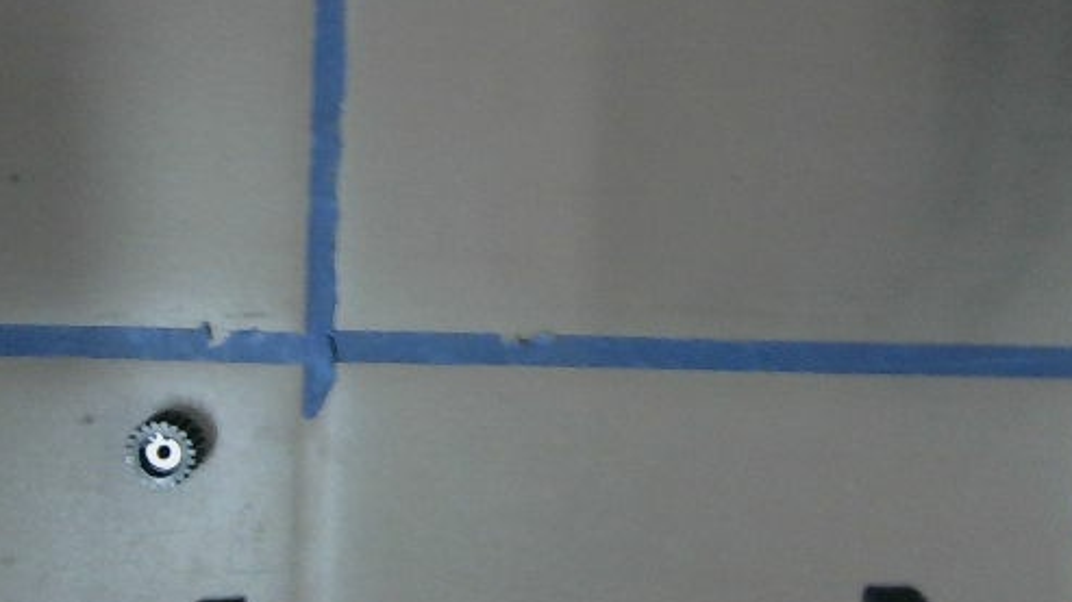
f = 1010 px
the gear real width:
2.3 cm
